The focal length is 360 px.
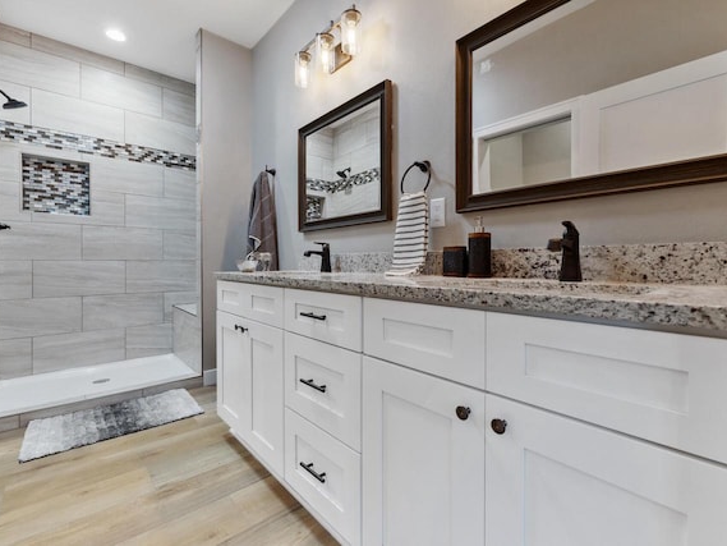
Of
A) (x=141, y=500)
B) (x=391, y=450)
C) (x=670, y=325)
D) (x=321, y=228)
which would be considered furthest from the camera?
(x=321, y=228)

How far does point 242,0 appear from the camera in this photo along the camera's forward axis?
2281 mm

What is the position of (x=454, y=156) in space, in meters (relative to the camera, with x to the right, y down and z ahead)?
(0.35, -0.45, 1.38)

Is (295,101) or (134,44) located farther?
(134,44)

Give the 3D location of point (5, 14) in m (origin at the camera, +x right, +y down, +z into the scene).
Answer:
(-2.43, -1.75, 2.41)

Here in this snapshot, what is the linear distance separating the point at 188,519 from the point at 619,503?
137cm

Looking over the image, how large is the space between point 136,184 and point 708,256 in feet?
11.9

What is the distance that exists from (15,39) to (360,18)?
2.65 meters

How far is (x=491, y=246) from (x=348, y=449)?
2.67 feet

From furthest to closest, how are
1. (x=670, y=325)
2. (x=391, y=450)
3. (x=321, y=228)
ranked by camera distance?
(x=321, y=228), (x=391, y=450), (x=670, y=325)

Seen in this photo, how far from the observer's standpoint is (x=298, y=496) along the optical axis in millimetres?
1252

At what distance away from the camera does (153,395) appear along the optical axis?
2418 mm

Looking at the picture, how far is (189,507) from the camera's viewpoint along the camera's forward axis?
1.35m

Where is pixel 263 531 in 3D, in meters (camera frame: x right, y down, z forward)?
(-0.35, 0.89, 1.23)

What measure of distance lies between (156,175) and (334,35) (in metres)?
2.14

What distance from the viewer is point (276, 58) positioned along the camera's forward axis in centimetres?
251

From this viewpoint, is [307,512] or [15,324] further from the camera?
[15,324]

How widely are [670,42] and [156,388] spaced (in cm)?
302

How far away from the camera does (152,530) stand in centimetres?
123

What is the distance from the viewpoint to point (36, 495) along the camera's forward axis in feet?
4.64

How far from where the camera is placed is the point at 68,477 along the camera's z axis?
1530 millimetres

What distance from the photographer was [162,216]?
127 inches

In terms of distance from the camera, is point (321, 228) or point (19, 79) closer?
point (321, 228)
